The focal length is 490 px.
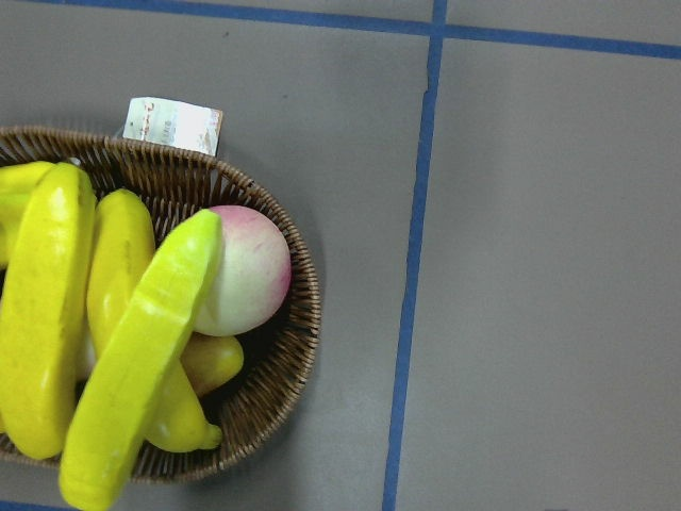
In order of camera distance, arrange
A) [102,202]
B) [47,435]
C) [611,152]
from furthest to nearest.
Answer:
[611,152] → [102,202] → [47,435]

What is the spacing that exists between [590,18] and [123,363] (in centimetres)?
39.2

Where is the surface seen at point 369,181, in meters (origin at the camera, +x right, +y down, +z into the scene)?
(0.021, -0.055, 0.372)

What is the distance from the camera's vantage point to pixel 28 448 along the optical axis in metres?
0.289

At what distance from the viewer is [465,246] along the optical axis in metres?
0.371

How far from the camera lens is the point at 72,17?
37.7 cm

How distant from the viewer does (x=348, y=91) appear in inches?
14.62

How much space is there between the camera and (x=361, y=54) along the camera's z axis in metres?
0.371

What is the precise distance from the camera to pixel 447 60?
0.369 metres

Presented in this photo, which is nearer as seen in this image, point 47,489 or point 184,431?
point 184,431

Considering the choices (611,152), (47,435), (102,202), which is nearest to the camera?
(47,435)

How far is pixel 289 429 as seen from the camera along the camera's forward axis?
14.78 inches

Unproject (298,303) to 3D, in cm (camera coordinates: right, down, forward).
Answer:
(-3.0, 3.5, 34.6)

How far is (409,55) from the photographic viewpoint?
1.212 feet

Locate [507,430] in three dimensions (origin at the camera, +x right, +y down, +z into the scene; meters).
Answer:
(0.125, 0.134, 0.372)

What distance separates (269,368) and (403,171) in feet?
0.579

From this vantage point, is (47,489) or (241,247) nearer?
(241,247)

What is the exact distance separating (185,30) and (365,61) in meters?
0.139

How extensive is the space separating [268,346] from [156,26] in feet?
0.846

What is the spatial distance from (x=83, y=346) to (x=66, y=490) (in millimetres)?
82

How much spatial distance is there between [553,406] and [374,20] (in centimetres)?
32.0

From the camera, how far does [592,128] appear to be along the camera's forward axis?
0.366 m

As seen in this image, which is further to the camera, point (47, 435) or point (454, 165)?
point (454, 165)
